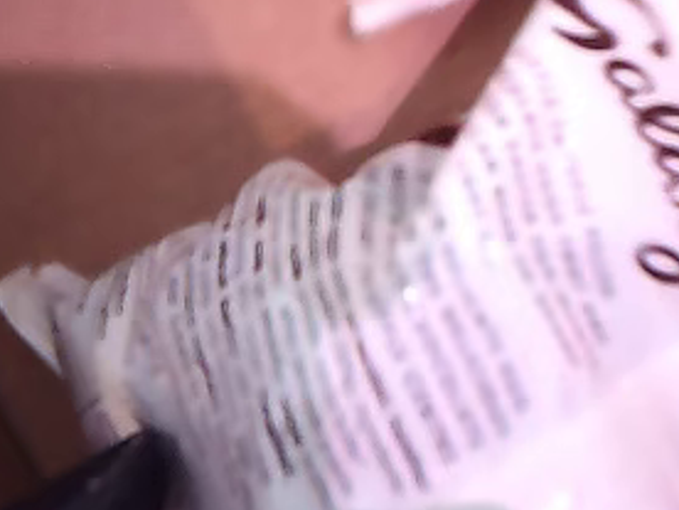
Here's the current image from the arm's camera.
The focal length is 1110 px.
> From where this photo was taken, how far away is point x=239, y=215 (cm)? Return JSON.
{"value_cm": 13.1}
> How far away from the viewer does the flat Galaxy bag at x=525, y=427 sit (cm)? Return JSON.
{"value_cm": 11.6}
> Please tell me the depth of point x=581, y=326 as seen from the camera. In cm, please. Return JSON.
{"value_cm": 11.7}
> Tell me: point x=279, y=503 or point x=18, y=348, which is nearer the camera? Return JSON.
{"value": "point x=279, y=503"}
